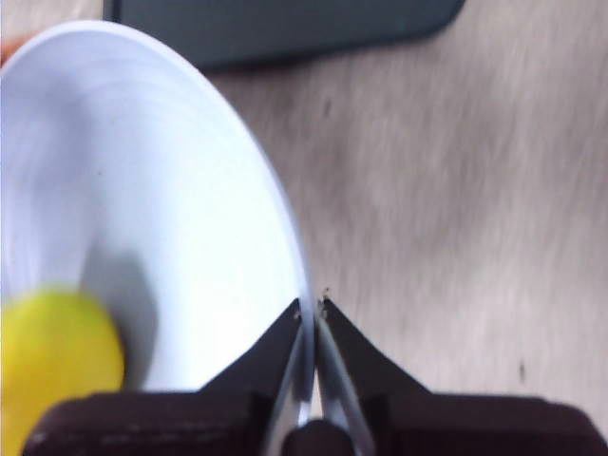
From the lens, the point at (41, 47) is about 6.3 in away.
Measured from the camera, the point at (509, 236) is 8.1 in away.
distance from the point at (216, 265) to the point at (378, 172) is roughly 4.4 in
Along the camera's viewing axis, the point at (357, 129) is 9.7 in out.
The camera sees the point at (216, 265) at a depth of 6.7 in.
